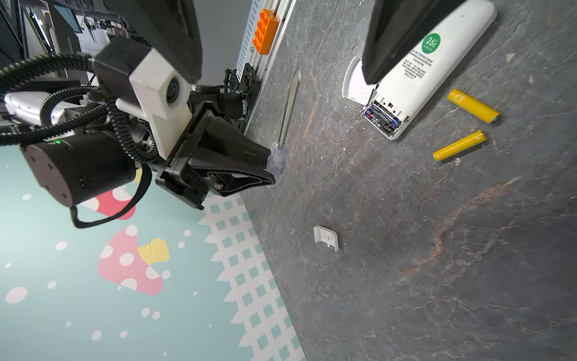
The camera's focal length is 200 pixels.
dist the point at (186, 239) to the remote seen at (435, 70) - 686 mm.
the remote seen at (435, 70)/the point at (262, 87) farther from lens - The point at (262, 87).
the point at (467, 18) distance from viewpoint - 173 mm.
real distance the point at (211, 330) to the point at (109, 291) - 277 mm.
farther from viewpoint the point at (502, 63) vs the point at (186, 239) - The point at (186, 239).
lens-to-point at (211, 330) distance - 567 mm.
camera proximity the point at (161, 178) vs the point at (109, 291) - The point at (161, 178).
